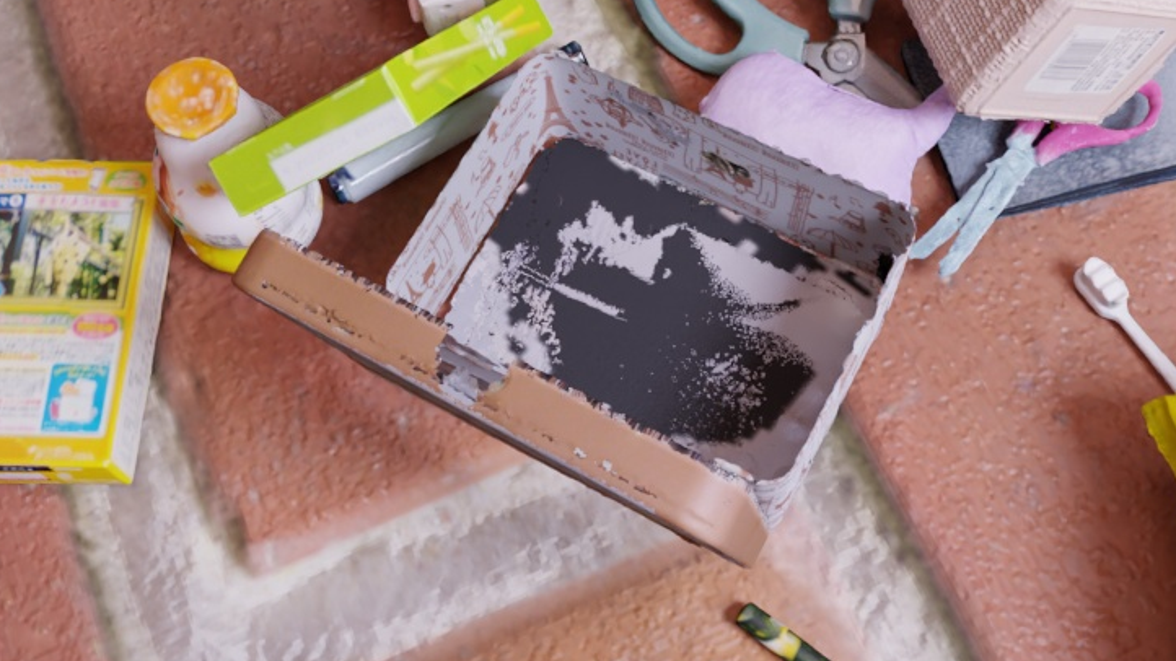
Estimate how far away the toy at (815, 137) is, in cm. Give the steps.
Edges: (730, 66), (930, 149)
Actual size ≈ 9.3 cm
Size in pixels = √((930 − 730)² + (149 − 66)²) = 217 px
Focal length ≈ 1490 px
Depth = focal length × actual size / size in pixels = 1490 × 9.3 / 217 = 63.9 cm
